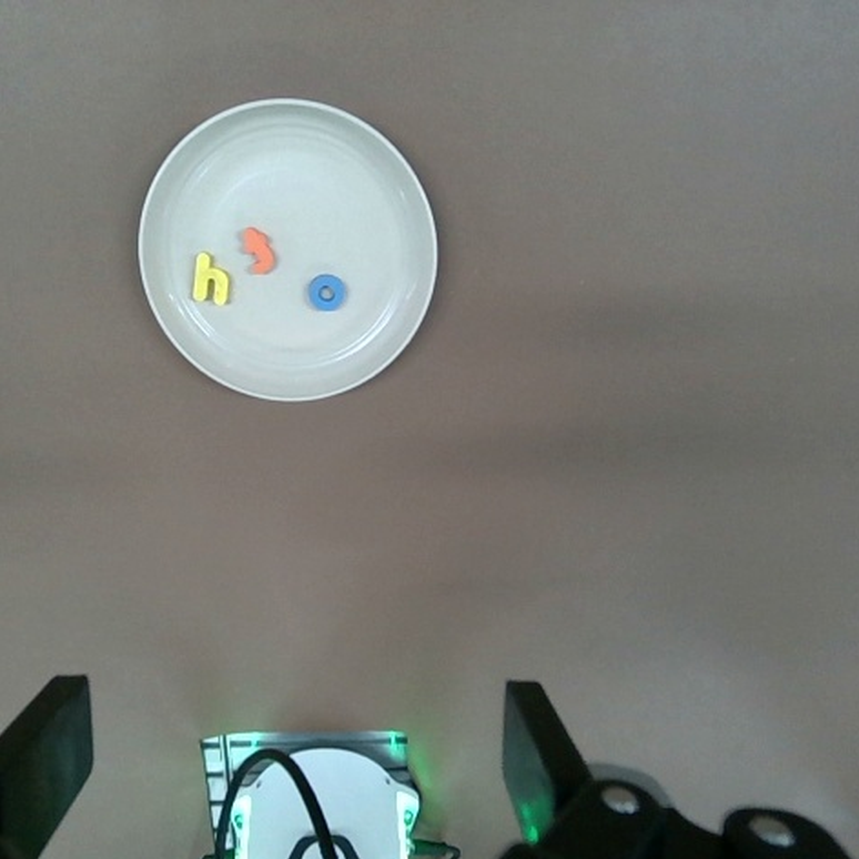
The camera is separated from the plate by 486 millimetres.
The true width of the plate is 196 millimetres.
